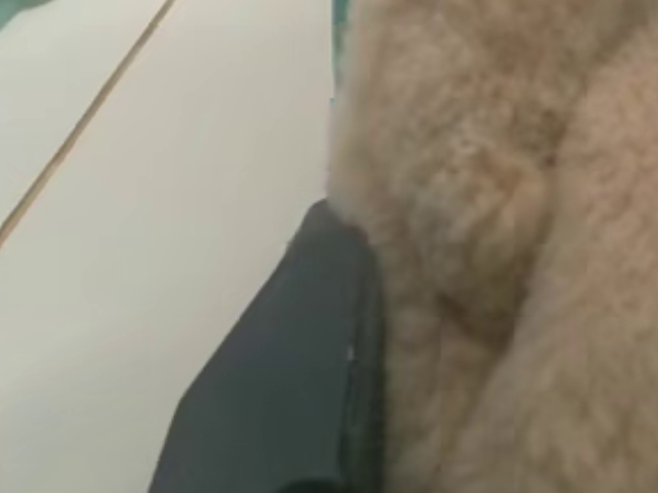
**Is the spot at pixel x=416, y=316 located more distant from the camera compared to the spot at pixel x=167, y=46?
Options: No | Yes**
No

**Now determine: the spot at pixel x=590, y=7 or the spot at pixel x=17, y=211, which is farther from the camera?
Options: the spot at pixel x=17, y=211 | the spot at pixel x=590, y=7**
the spot at pixel x=17, y=211

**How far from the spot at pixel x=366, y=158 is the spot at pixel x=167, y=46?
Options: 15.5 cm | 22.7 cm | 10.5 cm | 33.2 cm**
33.2 cm

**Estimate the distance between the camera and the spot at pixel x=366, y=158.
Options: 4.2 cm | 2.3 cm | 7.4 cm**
7.4 cm

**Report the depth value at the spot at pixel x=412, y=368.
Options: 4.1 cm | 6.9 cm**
6.9 cm

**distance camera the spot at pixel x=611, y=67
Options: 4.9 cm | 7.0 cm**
7.0 cm

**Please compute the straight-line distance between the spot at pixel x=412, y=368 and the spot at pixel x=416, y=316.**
0.4 cm

